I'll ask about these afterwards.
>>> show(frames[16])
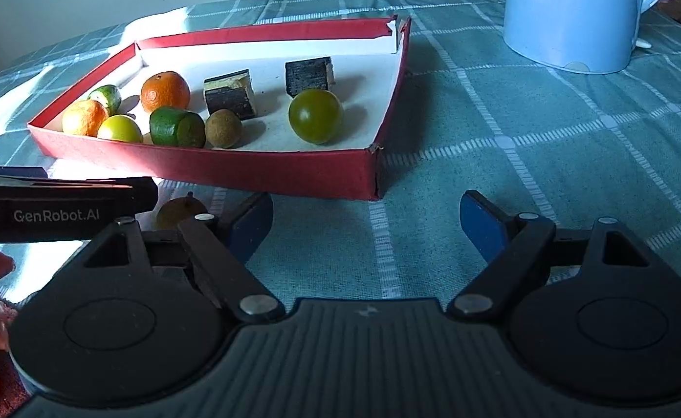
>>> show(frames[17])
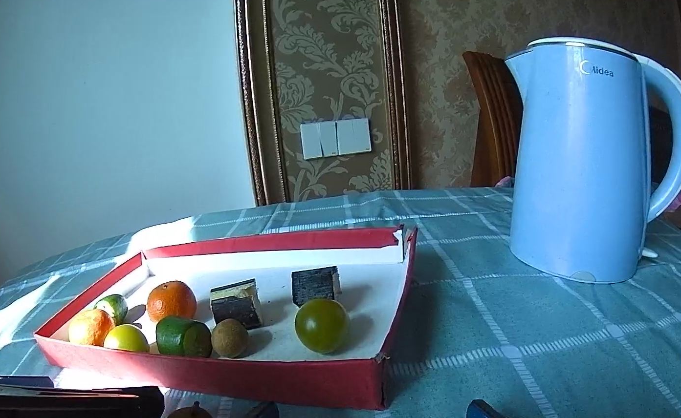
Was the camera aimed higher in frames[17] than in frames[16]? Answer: yes
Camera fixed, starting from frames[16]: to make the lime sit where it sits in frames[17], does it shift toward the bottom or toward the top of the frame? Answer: toward the bottom
